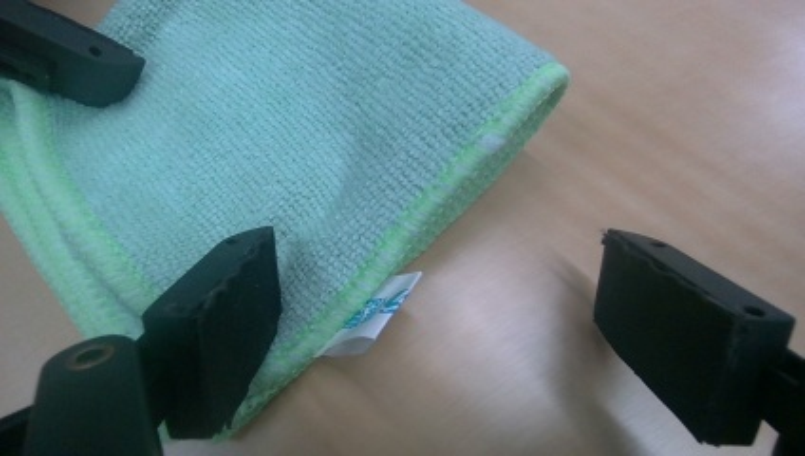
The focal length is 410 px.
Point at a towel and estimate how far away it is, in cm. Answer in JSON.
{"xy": [323, 118], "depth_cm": 10.6}
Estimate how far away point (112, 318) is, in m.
0.091
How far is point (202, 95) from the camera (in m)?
0.115
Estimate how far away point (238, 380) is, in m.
0.073
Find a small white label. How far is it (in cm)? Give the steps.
Location: (355, 337)
Opposite edges: (338, 357), (417, 272)
Size in pixels = sqrt((417 - 338)^2 + (357 - 272)^2) = 116 px
Physical size ≈ 2.7 cm
Depth = focal length * physical size / size in pixels = 410 * 2.7 / 116 = 9.5 cm
